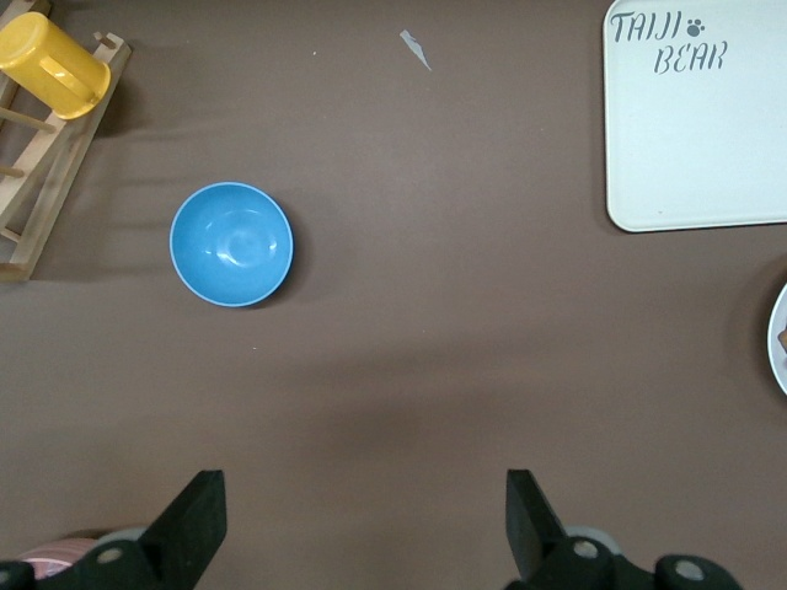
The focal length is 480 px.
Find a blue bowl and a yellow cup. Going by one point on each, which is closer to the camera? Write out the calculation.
Blue bowl: pixel (230, 234), depth ≈ 54.8 cm
Yellow cup: pixel (42, 58), depth ≈ 44.4 cm
Comparison: 44.4 < 54.8
Answer: yellow cup
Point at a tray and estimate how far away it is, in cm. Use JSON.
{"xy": [695, 68], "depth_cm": 53.9}
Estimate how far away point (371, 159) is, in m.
0.551
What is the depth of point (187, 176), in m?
0.554
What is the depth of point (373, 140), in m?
0.549
